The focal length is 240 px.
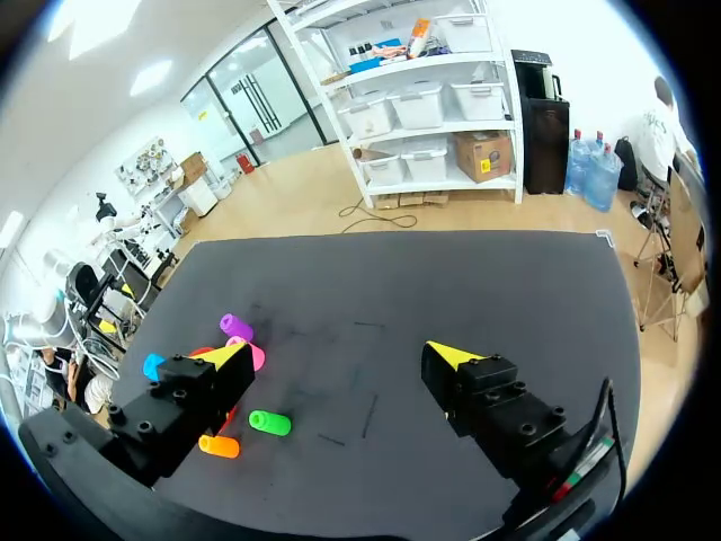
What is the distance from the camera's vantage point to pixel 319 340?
1.072ft

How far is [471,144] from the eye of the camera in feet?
3.732

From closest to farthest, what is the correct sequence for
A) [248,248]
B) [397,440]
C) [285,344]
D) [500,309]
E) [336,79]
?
1. [397,440]
2. [500,309]
3. [285,344]
4. [248,248]
5. [336,79]

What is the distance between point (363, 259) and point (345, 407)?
0.777ft

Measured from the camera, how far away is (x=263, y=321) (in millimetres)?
391

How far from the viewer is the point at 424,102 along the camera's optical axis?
1.001 m

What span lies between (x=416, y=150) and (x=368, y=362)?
144.8 cm

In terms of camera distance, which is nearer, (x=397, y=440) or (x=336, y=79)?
(x=397, y=440)

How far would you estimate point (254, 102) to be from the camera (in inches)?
128.23

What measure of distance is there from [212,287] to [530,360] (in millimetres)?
641

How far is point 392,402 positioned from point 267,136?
457.5 cm

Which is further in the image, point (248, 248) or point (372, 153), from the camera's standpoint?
point (372, 153)

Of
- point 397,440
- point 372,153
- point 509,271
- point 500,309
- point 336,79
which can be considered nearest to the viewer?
point 397,440

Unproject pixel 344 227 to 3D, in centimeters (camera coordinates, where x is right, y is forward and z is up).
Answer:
(-1.9, 177.2, 27.3)

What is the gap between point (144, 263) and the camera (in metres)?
2.192

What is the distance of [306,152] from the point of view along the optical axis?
136.85 inches

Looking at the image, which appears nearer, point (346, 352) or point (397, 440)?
point (397, 440)

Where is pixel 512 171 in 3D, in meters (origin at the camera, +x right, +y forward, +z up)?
(1.124, 1.246, 0.624)

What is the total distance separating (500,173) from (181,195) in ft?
13.291

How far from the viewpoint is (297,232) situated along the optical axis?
1966 millimetres

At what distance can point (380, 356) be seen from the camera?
0.279 m

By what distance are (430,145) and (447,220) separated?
49.9 centimetres

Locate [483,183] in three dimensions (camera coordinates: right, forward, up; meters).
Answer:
(0.891, 1.302, 0.524)
